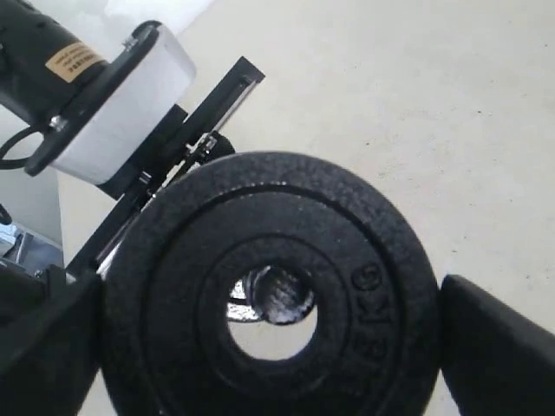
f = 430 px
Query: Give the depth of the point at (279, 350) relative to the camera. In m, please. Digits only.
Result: 0.339
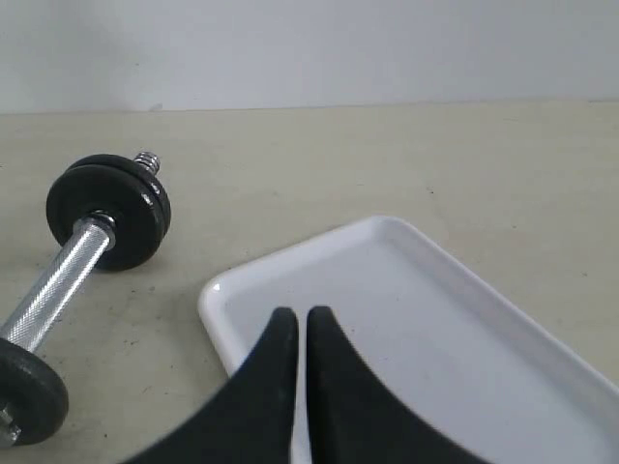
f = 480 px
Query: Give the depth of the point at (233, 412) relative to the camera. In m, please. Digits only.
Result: 0.072
